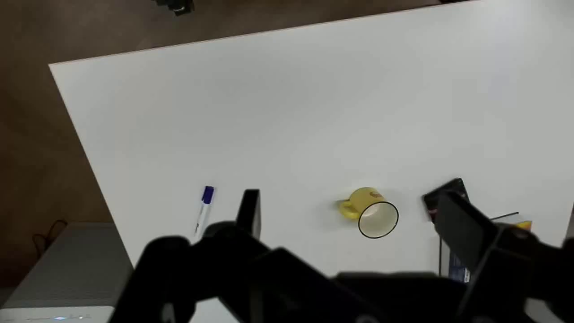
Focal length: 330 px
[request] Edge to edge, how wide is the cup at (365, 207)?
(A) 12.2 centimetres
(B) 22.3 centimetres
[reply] A
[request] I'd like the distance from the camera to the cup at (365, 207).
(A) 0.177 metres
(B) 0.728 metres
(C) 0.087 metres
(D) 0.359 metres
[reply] B
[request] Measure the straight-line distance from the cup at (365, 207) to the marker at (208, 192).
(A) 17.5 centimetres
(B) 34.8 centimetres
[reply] B
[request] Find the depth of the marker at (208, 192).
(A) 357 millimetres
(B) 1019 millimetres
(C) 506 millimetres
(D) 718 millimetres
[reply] D
